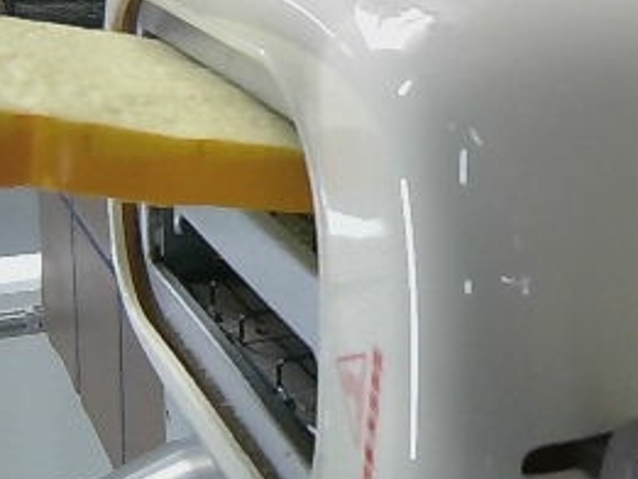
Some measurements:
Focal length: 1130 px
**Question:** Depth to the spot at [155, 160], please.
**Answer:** 20.4 cm.

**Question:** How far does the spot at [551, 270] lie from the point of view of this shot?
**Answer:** The spot at [551, 270] sits about 15.9 cm away.

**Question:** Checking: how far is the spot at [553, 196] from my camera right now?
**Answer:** Depth: 16.1 cm.

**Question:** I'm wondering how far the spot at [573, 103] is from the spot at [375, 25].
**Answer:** Looks like 3.5 cm.

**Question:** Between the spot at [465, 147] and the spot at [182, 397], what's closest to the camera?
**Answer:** It's the spot at [465, 147].

